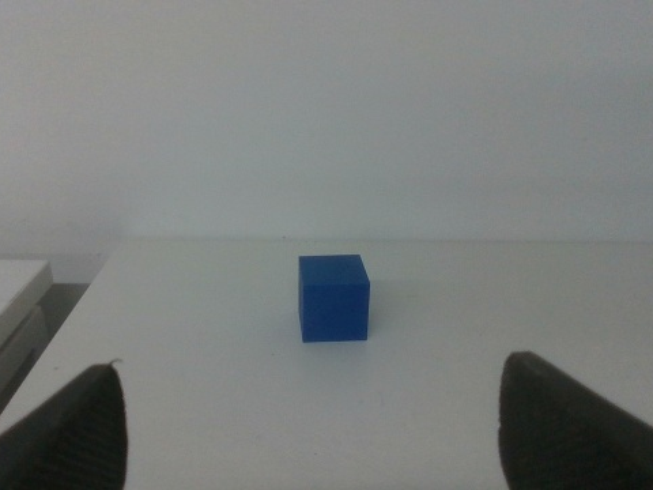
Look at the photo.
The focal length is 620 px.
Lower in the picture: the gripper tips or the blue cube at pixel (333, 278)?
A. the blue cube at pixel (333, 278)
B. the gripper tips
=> B. the gripper tips
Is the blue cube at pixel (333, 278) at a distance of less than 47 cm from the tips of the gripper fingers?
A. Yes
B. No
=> A. Yes
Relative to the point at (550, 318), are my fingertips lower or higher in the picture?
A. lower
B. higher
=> A. lower
